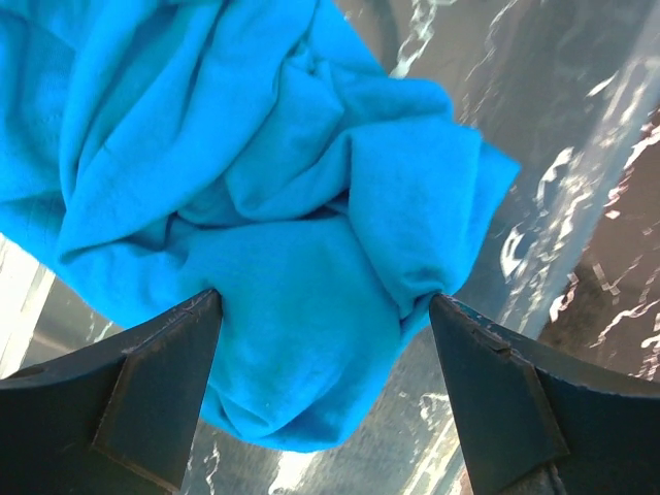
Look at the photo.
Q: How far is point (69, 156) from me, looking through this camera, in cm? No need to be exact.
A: Close to 15 centimeters.
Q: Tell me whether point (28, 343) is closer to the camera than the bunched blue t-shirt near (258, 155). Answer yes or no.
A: no
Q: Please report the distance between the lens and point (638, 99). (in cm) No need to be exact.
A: Roughly 22 centimeters.
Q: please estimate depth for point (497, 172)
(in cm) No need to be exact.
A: Maybe 16 centimeters.
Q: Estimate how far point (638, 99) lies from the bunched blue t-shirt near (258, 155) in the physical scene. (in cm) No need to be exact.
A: approx 22 centimeters
